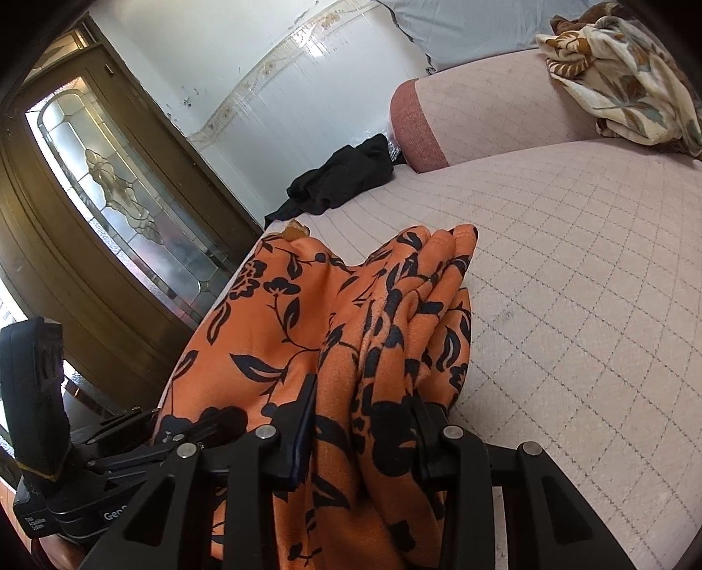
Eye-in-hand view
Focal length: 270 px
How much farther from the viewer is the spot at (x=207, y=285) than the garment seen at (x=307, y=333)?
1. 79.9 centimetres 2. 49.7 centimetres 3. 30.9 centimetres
1. 79.9 centimetres
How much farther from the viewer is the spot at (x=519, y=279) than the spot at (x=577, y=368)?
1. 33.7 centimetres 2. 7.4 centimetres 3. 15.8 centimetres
2. 7.4 centimetres
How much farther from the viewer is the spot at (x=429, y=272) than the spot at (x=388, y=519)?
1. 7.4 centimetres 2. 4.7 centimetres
2. 4.7 centimetres
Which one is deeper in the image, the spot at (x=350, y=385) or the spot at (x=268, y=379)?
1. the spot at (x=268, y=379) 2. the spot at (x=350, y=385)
1. the spot at (x=268, y=379)
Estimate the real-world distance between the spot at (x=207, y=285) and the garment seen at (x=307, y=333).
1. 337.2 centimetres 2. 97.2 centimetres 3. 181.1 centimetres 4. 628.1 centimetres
2. 97.2 centimetres
